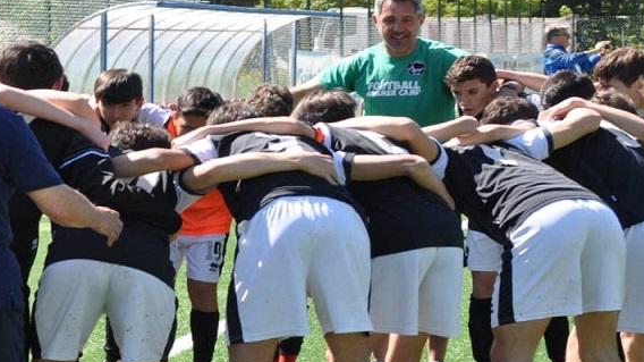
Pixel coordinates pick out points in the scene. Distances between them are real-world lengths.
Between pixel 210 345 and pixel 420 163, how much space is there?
2516mm

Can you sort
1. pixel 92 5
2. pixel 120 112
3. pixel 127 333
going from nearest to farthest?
pixel 127 333 → pixel 120 112 → pixel 92 5

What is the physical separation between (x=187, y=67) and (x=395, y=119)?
64.2 feet

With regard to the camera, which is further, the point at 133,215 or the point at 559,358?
the point at 559,358

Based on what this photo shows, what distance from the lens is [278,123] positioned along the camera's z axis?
5.42m

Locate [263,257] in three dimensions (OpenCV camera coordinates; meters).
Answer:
(-0.21, 0.27, 5.11)

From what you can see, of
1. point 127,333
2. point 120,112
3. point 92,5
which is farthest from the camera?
point 92,5

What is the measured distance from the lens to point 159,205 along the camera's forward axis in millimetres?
5137

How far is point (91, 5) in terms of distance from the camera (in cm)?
2343

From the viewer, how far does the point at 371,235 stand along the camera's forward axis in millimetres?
5559

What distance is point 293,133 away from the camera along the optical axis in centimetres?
540

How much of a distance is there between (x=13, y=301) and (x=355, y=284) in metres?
1.28

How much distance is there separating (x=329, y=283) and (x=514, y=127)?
127 centimetres

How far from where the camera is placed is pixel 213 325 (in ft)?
25.2

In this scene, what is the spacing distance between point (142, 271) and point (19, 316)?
54 cm

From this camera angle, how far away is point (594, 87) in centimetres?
708

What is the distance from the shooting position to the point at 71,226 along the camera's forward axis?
4.78 meters

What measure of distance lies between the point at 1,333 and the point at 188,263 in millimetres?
3145

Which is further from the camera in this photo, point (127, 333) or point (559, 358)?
point (559, 358)

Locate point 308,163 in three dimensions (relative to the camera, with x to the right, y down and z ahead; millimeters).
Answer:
(-48, -62, 5222)

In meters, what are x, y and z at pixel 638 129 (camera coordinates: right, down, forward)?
(1.29, -0.21, 5.99)

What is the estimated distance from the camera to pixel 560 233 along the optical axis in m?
5.51

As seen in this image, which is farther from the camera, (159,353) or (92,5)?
(92,5)
